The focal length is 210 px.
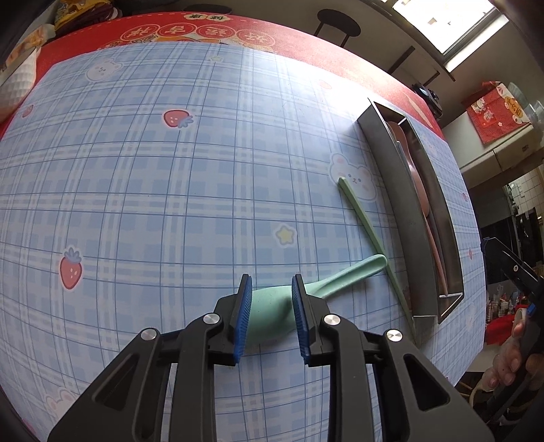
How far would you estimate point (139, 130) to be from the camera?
145 mm

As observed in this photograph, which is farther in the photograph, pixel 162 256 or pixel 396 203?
pixel 396 203

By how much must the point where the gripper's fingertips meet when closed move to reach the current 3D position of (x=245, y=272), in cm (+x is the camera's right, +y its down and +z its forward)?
(-1.7, -0.3, 1.3)

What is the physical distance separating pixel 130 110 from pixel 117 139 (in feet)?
0.126

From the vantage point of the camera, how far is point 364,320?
162 mm

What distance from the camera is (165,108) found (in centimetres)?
16.0

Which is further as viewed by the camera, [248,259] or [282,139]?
[282,139]

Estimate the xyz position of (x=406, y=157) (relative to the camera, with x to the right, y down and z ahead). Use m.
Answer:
(0.194, -0.098, 0.241)

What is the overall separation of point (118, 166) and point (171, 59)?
17.5 centimetres

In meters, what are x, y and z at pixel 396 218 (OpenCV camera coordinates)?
(0.146, -0.009, 0.210)

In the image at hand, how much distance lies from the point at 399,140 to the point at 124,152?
332mm

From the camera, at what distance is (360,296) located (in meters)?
0.168

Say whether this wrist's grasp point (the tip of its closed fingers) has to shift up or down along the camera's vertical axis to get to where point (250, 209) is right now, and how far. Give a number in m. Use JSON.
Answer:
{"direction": "up", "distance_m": 0.047}

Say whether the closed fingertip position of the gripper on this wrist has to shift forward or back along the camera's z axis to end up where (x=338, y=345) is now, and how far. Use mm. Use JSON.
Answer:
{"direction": "back", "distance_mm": 68}

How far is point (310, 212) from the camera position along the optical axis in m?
0.175

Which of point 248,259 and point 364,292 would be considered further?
point 364,292

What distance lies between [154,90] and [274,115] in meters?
0.134

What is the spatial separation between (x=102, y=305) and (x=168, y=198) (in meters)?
0.094

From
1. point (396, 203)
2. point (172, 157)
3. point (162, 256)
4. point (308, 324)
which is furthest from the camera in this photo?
point (396, 203)

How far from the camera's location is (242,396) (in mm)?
113

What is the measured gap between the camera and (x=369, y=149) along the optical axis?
0.774 feet

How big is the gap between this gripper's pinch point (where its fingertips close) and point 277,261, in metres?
0.025

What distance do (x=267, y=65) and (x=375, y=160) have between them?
19.6cm

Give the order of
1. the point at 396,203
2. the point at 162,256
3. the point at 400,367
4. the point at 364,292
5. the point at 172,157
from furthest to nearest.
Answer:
the point at 396,203 > the point at 364,292 > the point at 172,157 > the point at 162,256 > the point at 400,367

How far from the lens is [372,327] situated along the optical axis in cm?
16.3

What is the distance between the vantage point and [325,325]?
73 millimetres

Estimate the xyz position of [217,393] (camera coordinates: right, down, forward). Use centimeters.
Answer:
(-3.7, 11.8, 10.9)
